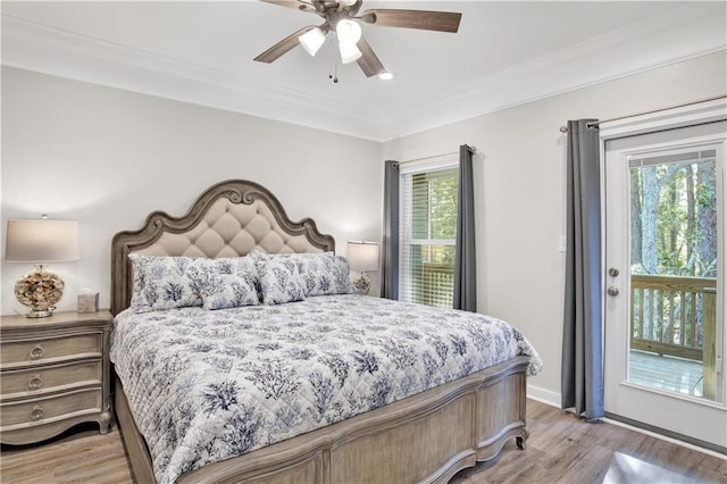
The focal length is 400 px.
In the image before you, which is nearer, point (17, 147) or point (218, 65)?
point (17, 147)

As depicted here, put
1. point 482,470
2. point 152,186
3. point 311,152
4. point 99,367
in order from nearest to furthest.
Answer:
1. point 482,470
2. point 99,367
3. point 152,186
4. point 311,152

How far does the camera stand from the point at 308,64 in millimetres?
3322

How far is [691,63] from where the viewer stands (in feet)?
8.51

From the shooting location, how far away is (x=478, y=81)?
3.62 meters

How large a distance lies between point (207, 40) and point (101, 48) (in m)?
0.81

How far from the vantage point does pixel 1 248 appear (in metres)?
2.75

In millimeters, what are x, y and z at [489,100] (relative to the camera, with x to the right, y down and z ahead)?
(1150, -1296, 3689)

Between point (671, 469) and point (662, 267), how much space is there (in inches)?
49.3

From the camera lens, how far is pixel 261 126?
3922 millimetres

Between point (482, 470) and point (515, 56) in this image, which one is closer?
point (482, 470)

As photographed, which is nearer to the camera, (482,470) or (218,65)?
(482,470)

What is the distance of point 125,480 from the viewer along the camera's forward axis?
216 centimetres

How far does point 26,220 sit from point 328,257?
86.1 inches

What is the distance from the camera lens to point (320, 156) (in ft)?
14.3

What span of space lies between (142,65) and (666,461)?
451 cm

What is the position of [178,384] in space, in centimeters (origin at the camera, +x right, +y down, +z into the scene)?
(-68, 52, 148)

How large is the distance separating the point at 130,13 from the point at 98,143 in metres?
1.02

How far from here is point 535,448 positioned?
2.53m

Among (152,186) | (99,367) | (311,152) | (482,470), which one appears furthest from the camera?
(311,152)

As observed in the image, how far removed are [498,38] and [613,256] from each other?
70.6 inches

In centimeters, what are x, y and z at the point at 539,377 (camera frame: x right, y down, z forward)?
(145, 112, 333)

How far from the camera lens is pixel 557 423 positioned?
2.89 metres
